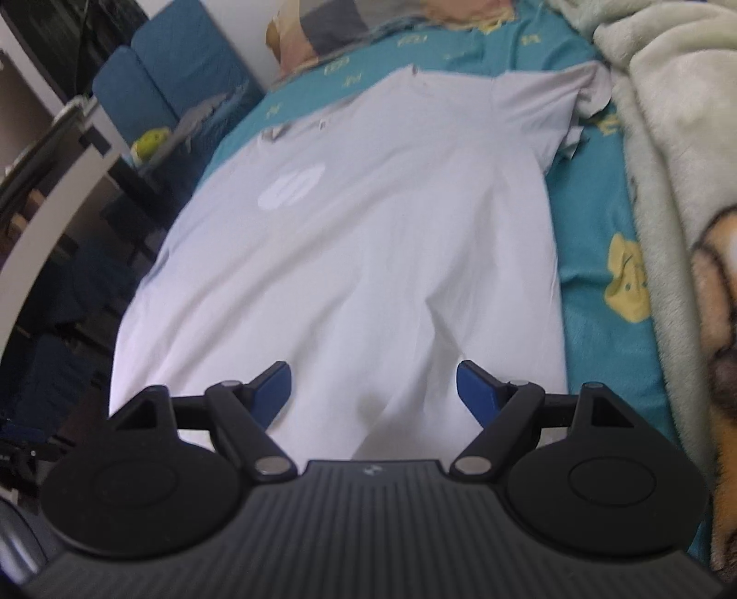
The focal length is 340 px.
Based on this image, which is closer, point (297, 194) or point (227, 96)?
point (297, 194)

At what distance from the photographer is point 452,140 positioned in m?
0.31

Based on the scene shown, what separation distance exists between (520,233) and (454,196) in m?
0.07

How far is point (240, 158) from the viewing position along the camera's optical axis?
522 mm

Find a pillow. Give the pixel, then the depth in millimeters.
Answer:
[332,27], 728 millimeters

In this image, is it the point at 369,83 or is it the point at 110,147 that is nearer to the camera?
the point at 369,83

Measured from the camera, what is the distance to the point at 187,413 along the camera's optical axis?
0.08 metres

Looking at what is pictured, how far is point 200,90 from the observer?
1.07 metres

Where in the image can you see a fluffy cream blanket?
(681,152)

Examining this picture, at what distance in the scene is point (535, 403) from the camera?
0.258 ft

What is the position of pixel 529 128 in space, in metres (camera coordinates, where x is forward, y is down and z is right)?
(0.280, -0.152, 0.148)

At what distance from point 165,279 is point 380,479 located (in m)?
0.48

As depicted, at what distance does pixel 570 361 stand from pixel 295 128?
0.53 metres

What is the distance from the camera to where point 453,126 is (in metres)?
0.32

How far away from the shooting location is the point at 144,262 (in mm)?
1366

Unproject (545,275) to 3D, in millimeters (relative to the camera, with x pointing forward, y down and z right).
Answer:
(201, -7, 109)

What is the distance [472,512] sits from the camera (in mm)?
44

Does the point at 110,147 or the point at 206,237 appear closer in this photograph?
the point at 206,237

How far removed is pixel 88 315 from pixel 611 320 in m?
1.38
